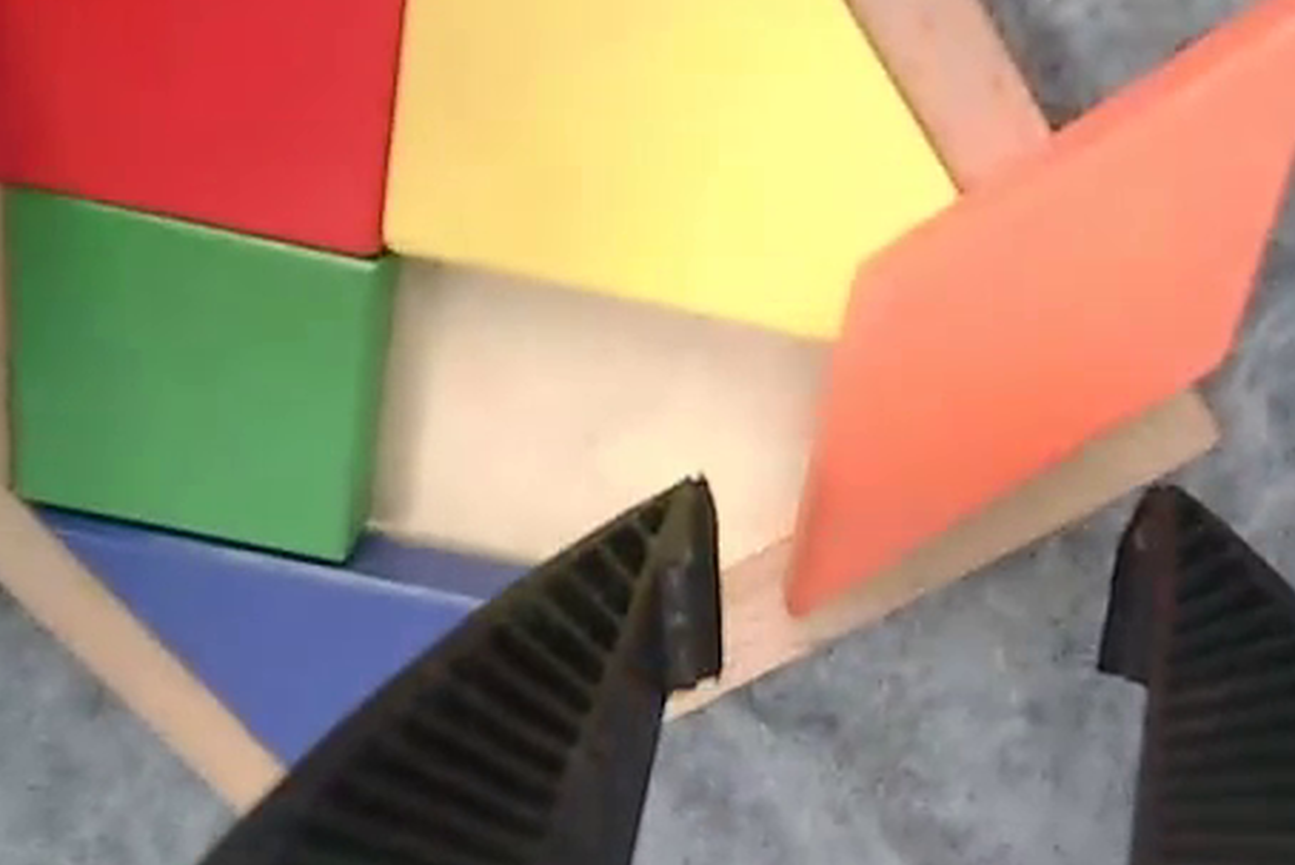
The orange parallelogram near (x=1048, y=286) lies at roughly 5 in from the camera.
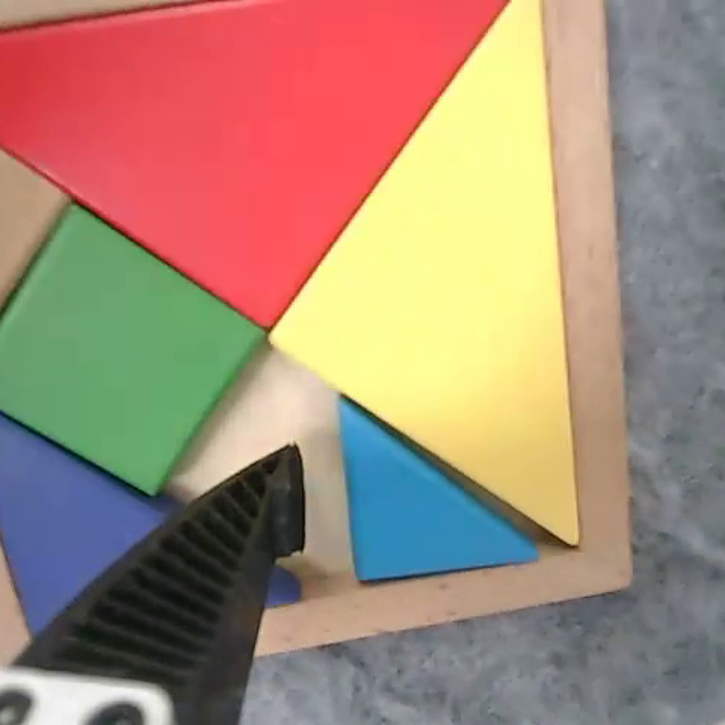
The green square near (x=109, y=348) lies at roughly 5 in from the camera.
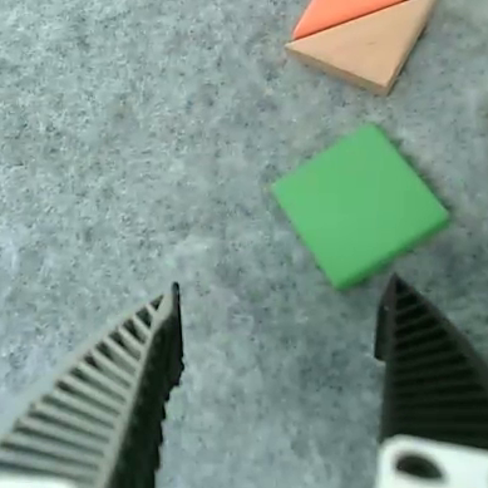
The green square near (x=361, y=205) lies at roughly 6 in from the camera.
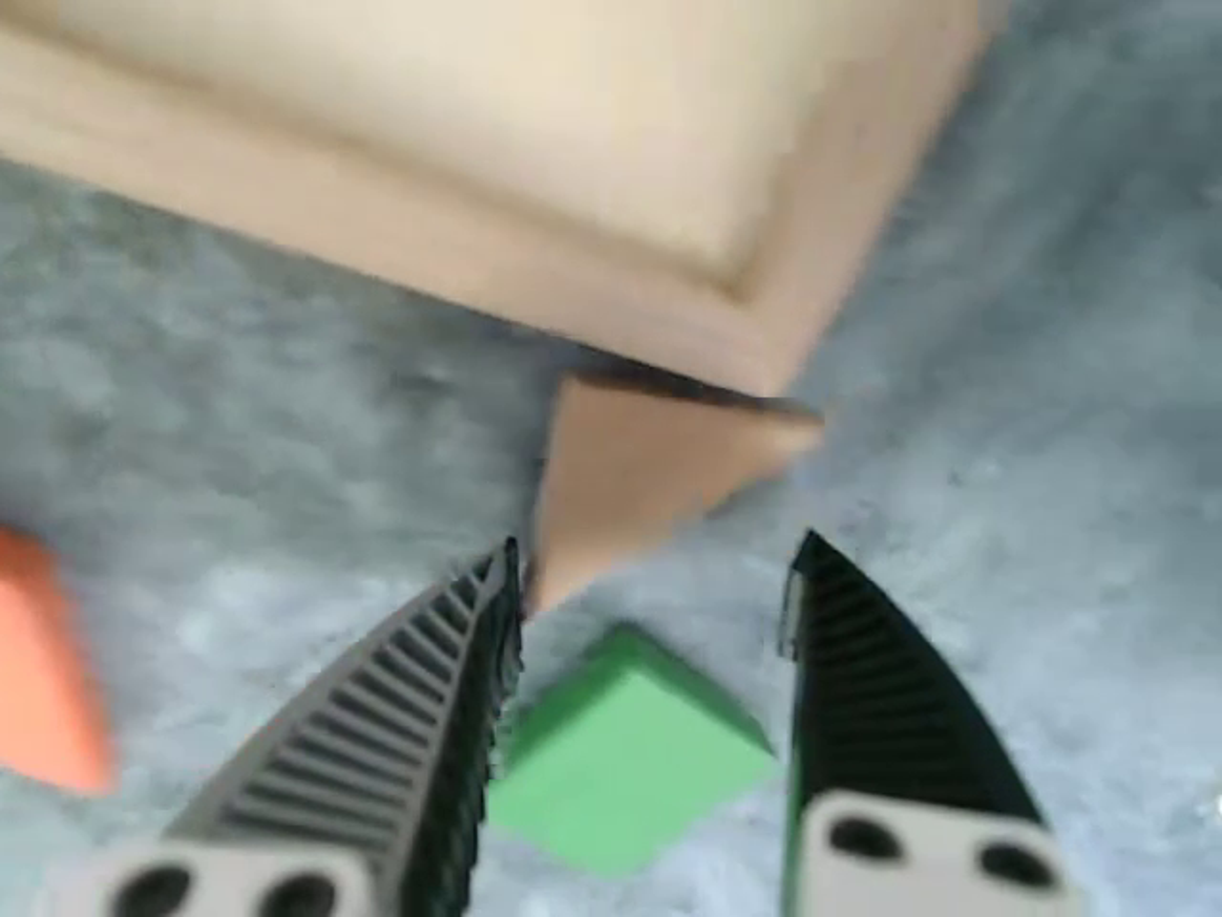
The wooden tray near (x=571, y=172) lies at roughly 4 in from the camera.
